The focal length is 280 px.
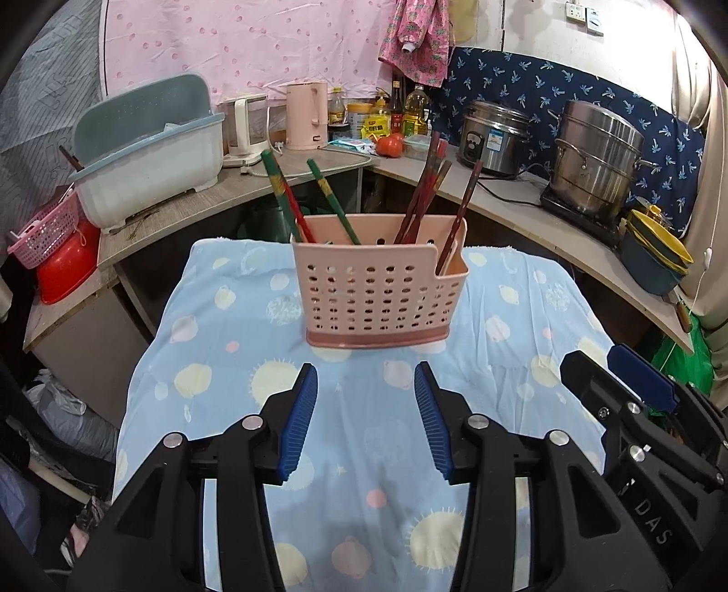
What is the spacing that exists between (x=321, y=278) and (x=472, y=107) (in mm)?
909

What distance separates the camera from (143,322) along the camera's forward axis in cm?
54.8

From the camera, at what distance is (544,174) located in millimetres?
939

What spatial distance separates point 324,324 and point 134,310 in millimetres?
557

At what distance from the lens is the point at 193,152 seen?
1.606 feet

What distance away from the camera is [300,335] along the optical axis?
0.351 m

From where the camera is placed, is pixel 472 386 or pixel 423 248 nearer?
pixel 423 248

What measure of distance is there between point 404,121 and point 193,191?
2.851 feet

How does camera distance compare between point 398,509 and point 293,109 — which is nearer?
point 398,509

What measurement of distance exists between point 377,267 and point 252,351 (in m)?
0.190

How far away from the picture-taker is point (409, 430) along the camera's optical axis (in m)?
0.264

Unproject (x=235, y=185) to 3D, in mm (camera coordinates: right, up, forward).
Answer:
(-315, 271, 597)

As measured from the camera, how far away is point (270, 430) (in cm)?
7.5

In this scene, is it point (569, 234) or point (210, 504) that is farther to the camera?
point (569, 234)

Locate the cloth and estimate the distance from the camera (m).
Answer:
(219, 346), 0.326 m

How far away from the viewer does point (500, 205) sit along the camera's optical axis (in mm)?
653

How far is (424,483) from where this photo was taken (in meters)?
0.221

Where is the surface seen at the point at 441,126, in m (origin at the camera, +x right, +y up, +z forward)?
(0.385, 0.847, 1.181)

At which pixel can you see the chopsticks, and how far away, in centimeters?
(425, 193), 27.6 centimeters

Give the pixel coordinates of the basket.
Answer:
(378, 292)
